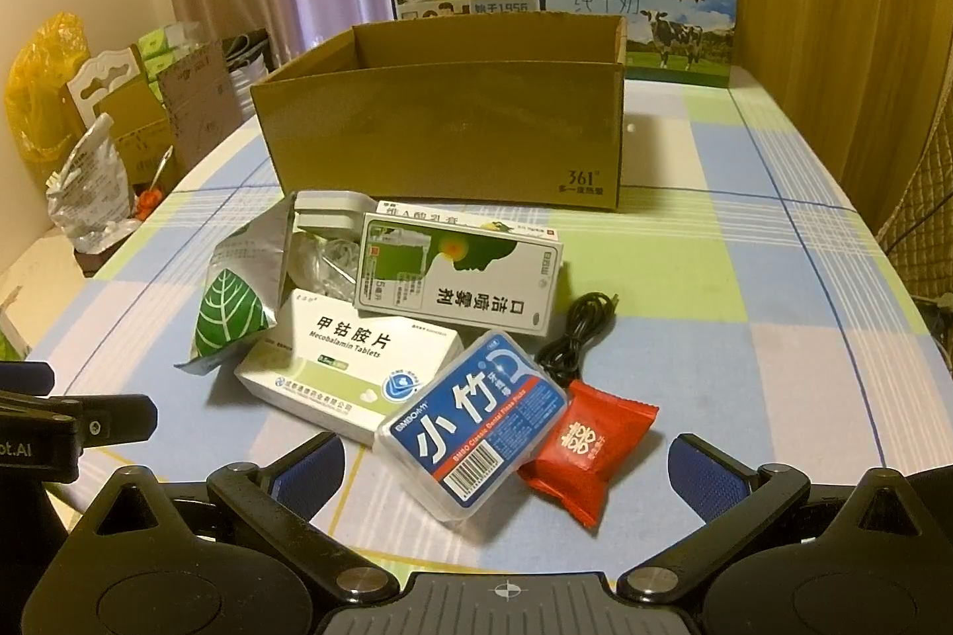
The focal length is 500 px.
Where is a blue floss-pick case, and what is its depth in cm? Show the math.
Pixel: (475, 429)
Edges: (430, 382), (515, 471)
Apparent size = sqrt((515 - 430)^2 + (471 - 382)^2) = 123 px
Physical size ≈ 5.5 cm
Distance = focal length * physical size / apparent size = 500 * 5.5 / 123 = 22.4 cm
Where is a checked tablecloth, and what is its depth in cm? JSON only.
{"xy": [739, 324], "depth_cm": 30.4}
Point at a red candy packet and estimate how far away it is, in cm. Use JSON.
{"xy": [593, 449], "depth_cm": 22.1}
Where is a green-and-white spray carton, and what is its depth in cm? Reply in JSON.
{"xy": [461, 277], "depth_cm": 27.7}
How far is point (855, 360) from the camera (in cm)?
27.1
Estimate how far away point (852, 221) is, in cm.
38.7
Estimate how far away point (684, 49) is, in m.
0.598
